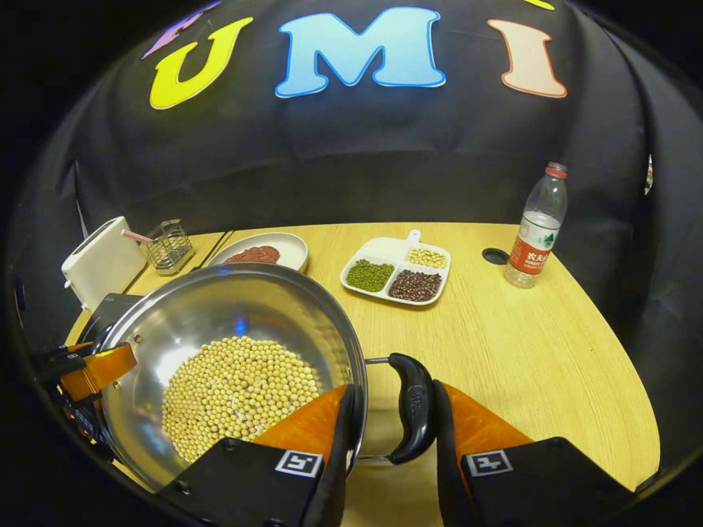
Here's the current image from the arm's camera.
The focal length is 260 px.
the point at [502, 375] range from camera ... 23.3 cm
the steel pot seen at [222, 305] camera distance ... 24.9 cm
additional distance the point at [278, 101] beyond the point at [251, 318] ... 19.8 cm
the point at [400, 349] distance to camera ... 29.4 cm
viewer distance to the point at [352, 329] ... 15.9 cm
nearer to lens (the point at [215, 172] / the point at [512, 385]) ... the point at [512, 385]
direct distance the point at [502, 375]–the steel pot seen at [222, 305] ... 32.6 cm
